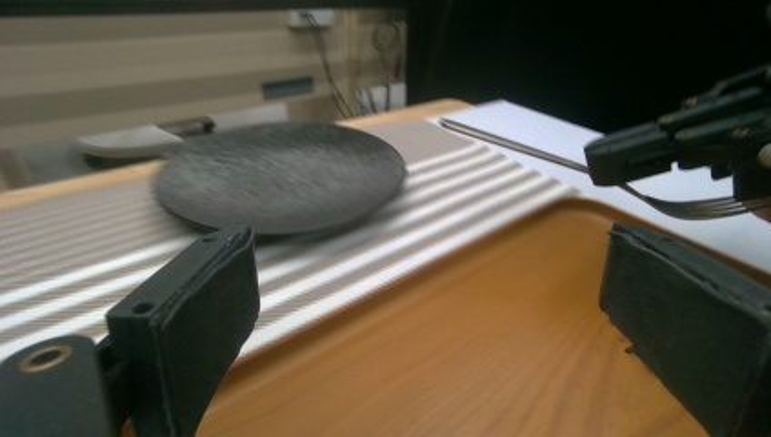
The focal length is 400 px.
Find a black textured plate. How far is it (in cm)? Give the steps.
Position in the image: (282, 177)
Edges: (155, 178), (402, 178)
Size in the image = 402 - 155 = 247 px
Actual size ~ 19.8 cm
Distance from the camera = focal length * actual size / size in the image = 400 * 19.8 / 247 = 32.1 cm
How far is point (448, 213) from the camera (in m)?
0.329
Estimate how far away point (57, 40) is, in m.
1.020
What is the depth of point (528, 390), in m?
0.190
